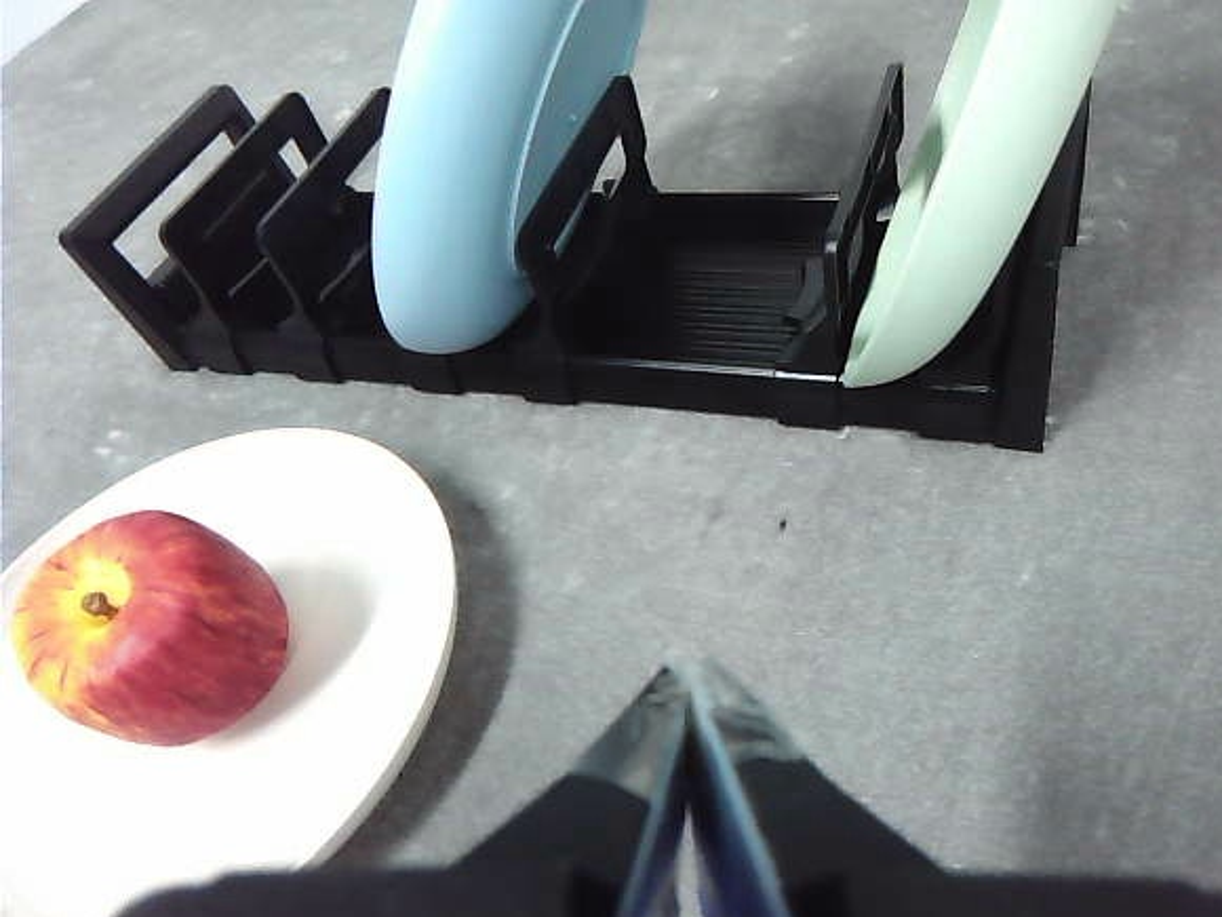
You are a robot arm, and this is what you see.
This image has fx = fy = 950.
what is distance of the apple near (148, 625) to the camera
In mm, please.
270 millimetres

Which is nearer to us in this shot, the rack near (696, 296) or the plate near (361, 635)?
the plate

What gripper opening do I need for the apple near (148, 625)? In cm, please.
7.5 centimetres

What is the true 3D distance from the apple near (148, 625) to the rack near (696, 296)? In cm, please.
23.9 centimetres

